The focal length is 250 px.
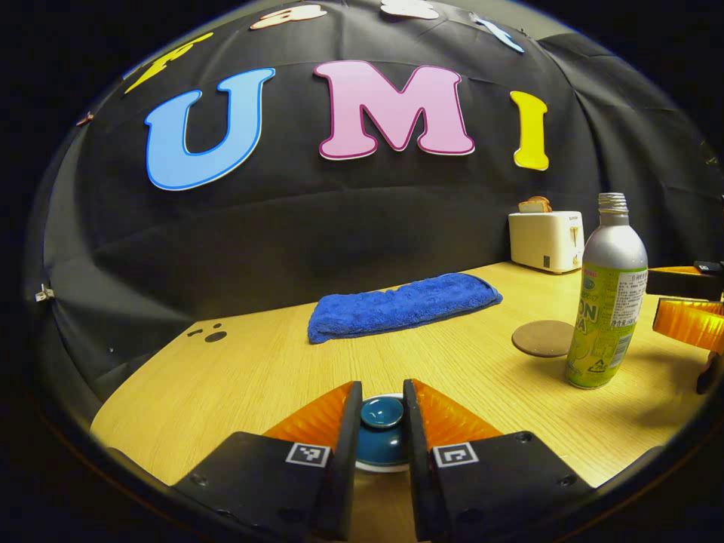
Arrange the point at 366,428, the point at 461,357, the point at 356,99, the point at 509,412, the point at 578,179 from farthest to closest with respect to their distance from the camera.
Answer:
the point at 578,179 > the point at 356,99 > the point at 461,357 > the point at 509,412 > the point at 366,428

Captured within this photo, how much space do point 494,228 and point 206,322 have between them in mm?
846

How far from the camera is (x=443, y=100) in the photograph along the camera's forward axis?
0.427 m

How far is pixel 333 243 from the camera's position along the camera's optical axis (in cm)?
52.4

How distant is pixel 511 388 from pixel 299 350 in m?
0.293

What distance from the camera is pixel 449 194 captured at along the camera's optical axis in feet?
1.709

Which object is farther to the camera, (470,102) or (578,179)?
(578,179)

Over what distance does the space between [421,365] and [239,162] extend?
534mm

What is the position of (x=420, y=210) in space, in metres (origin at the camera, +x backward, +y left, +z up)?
(-0.524, -0.129, 0.158)

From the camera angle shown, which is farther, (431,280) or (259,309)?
(259,309)

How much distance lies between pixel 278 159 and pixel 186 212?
0.836 feet

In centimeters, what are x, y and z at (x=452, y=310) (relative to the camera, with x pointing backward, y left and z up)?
(-36.8, -14.5, -7.1)

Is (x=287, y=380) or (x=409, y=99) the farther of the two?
(x=409, y=99)

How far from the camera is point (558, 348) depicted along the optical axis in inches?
8.08

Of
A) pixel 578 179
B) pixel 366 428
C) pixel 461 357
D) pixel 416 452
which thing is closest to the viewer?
pixel 416 452

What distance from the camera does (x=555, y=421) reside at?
0.357 ft

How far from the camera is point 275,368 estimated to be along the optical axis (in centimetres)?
29.7

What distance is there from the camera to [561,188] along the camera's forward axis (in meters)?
0.546

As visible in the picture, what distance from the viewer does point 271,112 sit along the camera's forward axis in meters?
0.396

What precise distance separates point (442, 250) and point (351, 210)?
24.4 centimetres

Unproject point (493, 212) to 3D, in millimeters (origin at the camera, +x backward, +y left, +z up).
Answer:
(-556, -340, 180)

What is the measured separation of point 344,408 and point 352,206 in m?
0.458

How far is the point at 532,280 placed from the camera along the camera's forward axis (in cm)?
46.5
